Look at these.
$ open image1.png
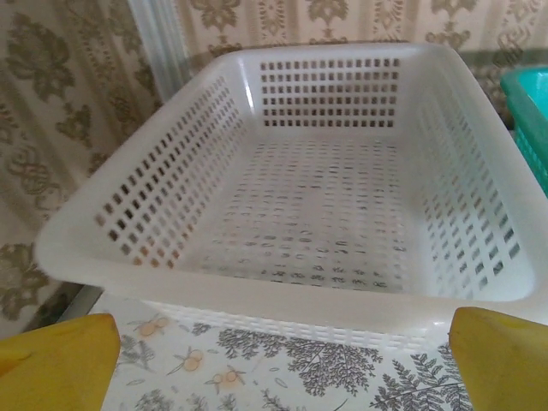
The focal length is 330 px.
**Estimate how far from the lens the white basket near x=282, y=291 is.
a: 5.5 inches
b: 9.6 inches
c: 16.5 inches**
a

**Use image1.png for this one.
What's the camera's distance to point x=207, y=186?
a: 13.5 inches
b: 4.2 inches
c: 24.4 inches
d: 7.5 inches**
a

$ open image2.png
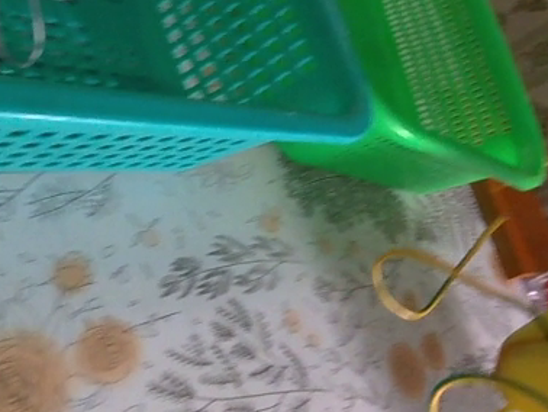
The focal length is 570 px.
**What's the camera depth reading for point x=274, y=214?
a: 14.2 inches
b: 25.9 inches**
a

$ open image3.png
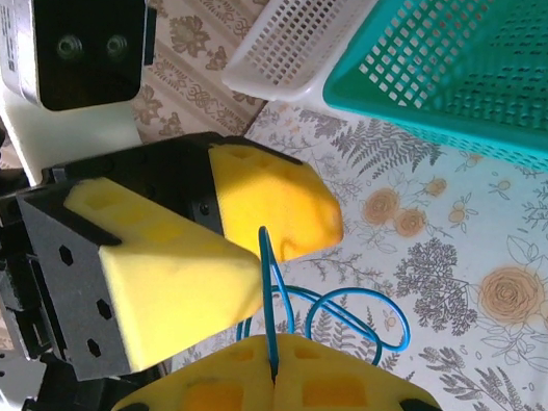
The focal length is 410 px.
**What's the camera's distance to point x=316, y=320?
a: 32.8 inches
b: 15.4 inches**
b

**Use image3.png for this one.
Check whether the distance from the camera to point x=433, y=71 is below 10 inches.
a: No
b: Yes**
a

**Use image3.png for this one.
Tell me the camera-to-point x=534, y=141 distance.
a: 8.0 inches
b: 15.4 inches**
a

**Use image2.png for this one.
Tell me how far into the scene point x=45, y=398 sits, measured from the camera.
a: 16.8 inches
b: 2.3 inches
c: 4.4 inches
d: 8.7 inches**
d

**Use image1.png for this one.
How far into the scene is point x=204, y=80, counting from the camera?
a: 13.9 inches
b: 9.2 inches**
a

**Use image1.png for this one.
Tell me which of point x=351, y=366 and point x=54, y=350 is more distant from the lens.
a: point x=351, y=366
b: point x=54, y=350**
a

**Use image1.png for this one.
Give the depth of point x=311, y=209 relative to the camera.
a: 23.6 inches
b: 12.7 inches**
b

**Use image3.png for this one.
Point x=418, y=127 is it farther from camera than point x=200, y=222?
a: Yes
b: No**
a

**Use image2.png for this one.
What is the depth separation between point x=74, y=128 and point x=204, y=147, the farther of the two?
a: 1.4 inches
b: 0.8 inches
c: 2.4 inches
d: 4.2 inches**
d

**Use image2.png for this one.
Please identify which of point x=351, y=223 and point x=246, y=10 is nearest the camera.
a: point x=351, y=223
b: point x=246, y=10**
b

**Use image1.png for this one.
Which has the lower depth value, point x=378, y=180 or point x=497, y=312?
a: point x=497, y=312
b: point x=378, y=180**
a

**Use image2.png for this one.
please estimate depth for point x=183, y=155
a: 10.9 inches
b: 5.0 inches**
a

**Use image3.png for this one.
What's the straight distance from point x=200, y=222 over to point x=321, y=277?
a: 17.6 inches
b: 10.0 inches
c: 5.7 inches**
b

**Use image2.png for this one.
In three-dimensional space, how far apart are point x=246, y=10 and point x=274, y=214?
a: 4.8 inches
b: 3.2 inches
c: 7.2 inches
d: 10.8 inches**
a

